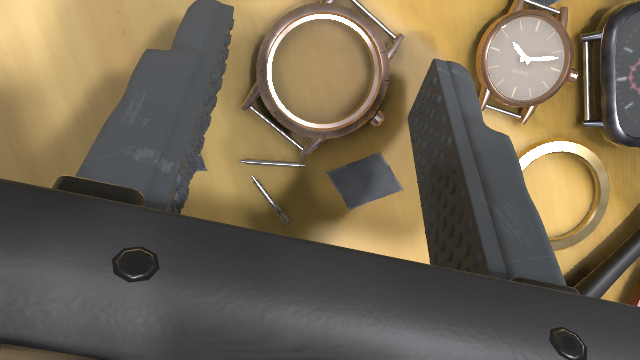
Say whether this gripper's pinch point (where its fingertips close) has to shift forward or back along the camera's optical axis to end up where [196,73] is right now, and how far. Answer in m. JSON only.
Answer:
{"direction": "back", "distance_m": 0.037}

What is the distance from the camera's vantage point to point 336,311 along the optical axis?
2.43 inches

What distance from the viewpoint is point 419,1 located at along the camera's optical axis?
16.9 centimetres

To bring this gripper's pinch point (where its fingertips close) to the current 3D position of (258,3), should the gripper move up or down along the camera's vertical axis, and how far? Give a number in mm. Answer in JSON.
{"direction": "up", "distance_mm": 21}

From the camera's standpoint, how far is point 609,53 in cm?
16.7

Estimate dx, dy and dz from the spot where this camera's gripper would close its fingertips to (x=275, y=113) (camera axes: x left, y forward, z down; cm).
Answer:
(1.5, 1.4, 1.1)

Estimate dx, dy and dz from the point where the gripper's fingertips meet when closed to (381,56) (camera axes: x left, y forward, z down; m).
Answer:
(-0.016, 0.013, -0.005)

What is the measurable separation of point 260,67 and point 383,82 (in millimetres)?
36

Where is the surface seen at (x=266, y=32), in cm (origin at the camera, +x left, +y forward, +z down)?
(1.6, 16.6, -4.3)

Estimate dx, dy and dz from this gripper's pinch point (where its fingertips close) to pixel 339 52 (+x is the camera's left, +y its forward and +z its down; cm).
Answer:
(-0.4, 1.9, -0.8)

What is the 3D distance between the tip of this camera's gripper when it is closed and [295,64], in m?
0.021

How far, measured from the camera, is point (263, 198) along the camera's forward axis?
6.92 inches

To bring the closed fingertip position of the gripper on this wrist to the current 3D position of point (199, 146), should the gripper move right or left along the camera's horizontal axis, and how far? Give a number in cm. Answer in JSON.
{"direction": "left", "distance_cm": 2.6}

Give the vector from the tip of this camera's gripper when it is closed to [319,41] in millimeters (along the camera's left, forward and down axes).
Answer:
(2, 18, -11)

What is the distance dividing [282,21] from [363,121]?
3.7 centimetres

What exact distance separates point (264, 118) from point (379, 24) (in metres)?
0.044

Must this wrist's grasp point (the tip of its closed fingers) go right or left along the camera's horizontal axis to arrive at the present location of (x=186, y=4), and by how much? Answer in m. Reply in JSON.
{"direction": "left", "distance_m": 0.040}

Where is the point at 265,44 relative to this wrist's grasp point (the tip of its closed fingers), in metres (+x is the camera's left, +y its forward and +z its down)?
(0.017, 0.010, -0.008)

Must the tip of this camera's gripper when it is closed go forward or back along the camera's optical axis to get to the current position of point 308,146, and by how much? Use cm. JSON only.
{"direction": "forward", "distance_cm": 1.9}

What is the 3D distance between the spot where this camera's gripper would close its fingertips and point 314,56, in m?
0.020
